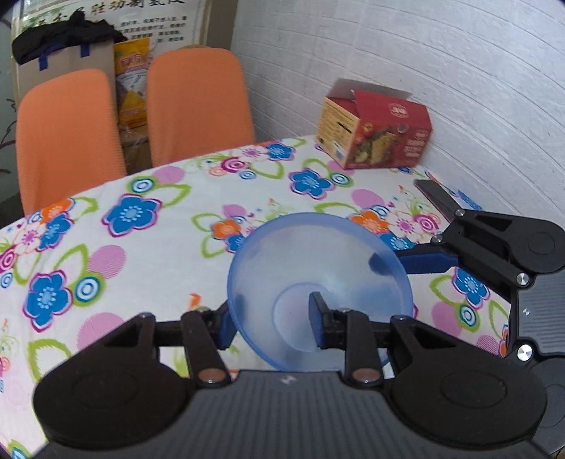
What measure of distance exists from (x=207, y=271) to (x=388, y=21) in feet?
2.399

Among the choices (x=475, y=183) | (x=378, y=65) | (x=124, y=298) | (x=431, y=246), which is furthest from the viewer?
(x=378, y=65)

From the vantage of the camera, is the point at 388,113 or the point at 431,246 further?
the point at 388,113

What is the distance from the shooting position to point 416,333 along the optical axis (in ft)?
0.282

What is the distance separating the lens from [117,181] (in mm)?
364

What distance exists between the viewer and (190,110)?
0.760m

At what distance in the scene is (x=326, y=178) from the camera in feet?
1.543

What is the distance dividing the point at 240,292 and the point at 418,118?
0.560 metres

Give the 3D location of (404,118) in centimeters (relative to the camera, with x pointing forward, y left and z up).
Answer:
(47.5, -23.5, 24.3)

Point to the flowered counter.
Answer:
[141,247]

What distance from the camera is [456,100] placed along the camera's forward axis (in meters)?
0.463

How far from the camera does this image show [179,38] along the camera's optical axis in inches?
35.76

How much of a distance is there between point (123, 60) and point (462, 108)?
1225 mm

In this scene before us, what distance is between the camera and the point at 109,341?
0.222 ft

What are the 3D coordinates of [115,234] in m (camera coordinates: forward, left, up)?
(0.291, 0.232, 0.000)

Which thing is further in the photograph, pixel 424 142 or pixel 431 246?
pixel 424 142

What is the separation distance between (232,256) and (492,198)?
1.888 feet

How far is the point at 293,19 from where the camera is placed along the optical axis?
28.33 inches
